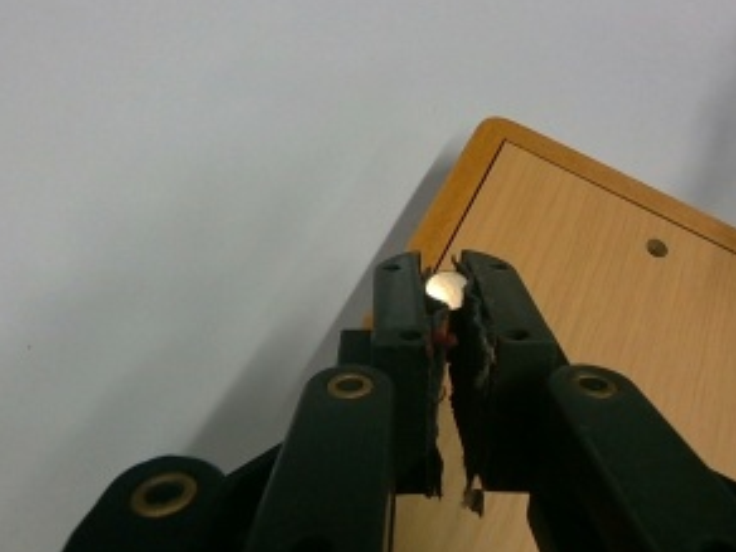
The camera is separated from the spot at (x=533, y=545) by 0.105 m.
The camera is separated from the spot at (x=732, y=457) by 0.120 m.
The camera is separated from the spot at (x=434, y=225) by 0.140 m.
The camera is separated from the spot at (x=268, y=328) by 0.145 m.
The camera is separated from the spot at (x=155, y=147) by 0.168 m.
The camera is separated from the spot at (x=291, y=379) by 0.139 m.
